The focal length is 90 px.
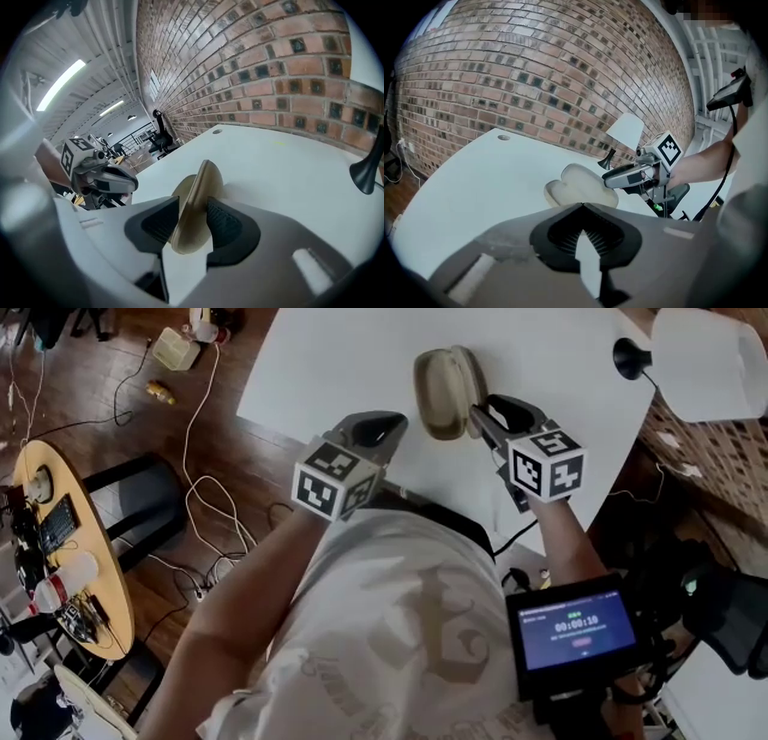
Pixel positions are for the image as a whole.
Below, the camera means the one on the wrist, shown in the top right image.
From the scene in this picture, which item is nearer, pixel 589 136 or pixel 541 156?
pixel 541 156

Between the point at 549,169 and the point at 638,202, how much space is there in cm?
46.1

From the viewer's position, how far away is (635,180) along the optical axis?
6.70 inches

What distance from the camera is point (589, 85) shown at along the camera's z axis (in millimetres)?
439

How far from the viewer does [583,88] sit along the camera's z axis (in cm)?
44.1

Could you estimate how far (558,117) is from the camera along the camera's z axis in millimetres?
485

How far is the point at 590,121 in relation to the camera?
54.3 cm

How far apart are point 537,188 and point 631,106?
2.453 ft

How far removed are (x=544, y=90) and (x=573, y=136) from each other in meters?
0.30

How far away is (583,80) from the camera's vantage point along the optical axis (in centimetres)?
41.9

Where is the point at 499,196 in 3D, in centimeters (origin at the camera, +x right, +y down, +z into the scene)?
(-16.8, 9.1, 15.9)

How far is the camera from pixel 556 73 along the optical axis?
14.61 inches

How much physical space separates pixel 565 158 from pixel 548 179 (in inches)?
7.71

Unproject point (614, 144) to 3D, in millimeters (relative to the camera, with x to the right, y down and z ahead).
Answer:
(297, -76, 676)

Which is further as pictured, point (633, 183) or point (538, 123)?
point (538, 123)

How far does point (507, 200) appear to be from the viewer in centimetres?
16.1

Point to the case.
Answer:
(579, 187)

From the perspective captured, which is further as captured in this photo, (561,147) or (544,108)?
(561,147)
